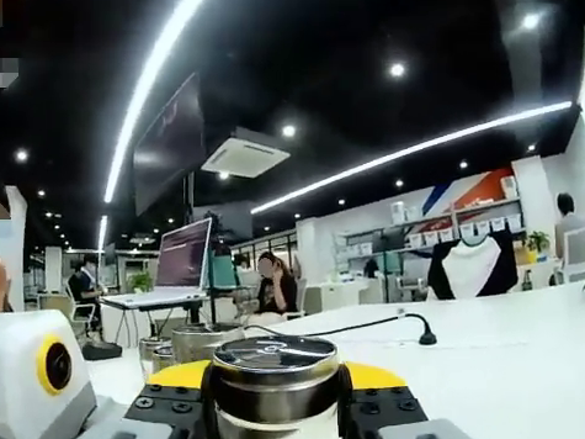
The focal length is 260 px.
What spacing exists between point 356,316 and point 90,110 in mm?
3282

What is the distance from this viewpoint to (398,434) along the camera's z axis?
4.5cm

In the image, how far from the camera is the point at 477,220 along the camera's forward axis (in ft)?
12.898

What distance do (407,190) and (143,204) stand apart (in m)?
5.486

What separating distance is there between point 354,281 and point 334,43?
3133 mm

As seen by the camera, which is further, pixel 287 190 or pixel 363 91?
pixel 287 190

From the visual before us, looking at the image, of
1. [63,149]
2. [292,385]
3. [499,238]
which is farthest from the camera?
[63,149]

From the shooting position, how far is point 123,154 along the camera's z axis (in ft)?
9.505

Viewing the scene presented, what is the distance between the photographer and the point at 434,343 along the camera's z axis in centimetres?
38.9

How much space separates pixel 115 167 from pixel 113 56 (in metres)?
1.882

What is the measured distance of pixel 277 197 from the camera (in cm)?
540.3

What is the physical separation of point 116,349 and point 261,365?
0.532 metres

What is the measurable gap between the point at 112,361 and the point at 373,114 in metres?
3.625

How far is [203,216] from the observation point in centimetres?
208.1

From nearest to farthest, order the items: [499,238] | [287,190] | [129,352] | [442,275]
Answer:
[129,352], [499,238], [442,275], [287,190]

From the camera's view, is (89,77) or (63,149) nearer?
(89,77)

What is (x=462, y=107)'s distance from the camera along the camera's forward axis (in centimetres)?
290.6

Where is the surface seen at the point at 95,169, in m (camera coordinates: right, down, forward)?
(-3.112, -0.902, 3.237)

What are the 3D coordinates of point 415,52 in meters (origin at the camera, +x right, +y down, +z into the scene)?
(1.307, -1.789, 2.098)

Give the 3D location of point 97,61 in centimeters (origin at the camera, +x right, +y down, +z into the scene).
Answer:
(-176.8, -158.0, 158.6)

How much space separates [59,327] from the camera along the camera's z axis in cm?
7.5

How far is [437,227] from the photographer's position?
4.576 metres

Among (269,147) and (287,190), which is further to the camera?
(287,190)
